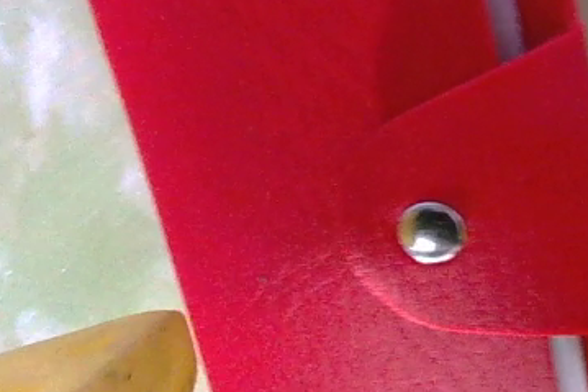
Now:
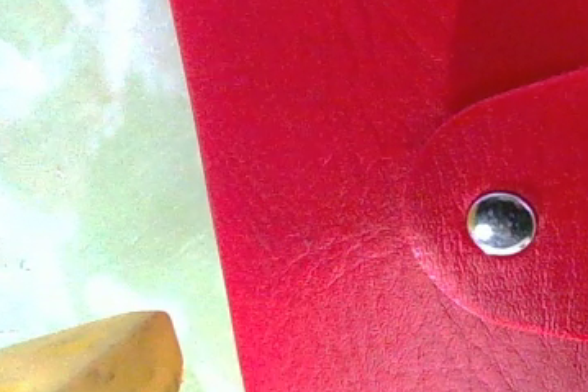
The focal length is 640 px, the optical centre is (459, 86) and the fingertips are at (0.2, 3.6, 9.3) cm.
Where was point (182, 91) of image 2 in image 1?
[104, 126]
